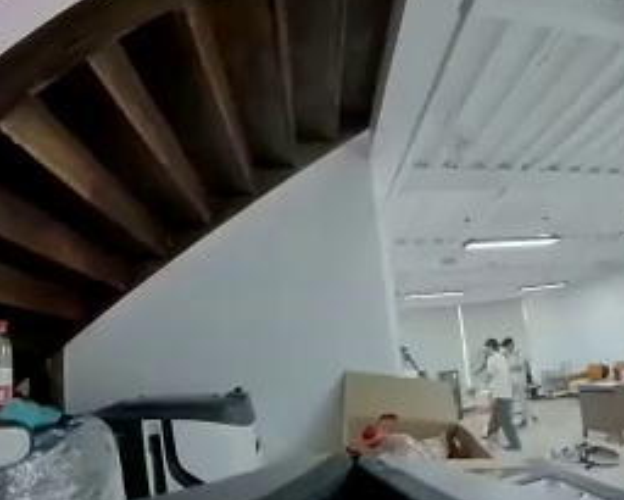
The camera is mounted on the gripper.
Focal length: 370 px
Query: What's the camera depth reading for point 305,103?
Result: Approximately 5.7 feet
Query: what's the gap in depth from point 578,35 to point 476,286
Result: Approximately 10.7 feet
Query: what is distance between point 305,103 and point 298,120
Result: Approximately 0.4 feet
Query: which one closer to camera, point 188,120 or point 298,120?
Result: Point 188,120
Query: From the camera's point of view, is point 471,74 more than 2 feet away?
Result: Yes
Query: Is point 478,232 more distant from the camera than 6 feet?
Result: Yes
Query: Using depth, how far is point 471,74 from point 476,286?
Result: Approximately 11.6 feet
